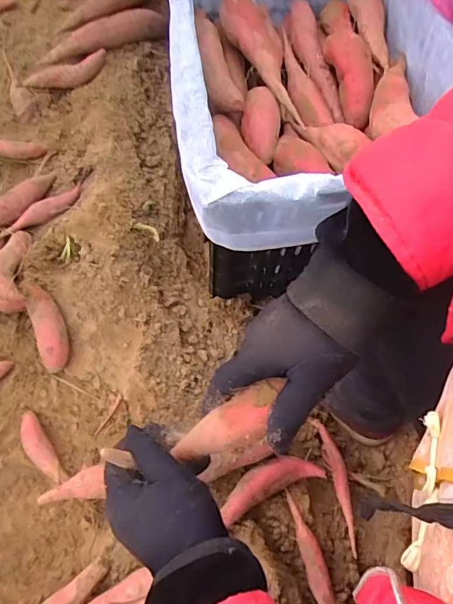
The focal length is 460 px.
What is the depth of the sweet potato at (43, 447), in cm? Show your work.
Opposite edges: (22, 415), (59, 483)
Physical span ≈ 9.9 cm
Span in pixels = √((59 - 22)² + (483 - 415)²) = 77 px
Depth = focal length · physical span / span in pixels = 460 · 9.9 / 77 = 59.1 cm
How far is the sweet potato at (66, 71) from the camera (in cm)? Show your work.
Opposite edges: (23, 86), (106, 58)
Physical span ≈ 15.3 cm
Span in pixels = √((106 - 23)² + (86 - 58)²) = 88 px
Depth = focal length · physical span / span in pixels = 460 · 15.3 / 88 = 80.0 cm
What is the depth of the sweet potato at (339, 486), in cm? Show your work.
Opposite edges: (313, 419), (357, 557)
Physical span ≈ 19.1 cm
Span in pixels = √((357 - 313)² + (557 - 419)²) = 145 px
Depth = focal length · physical span / span in pixels = 460 · 19.1 / 145 = 60.6 cm
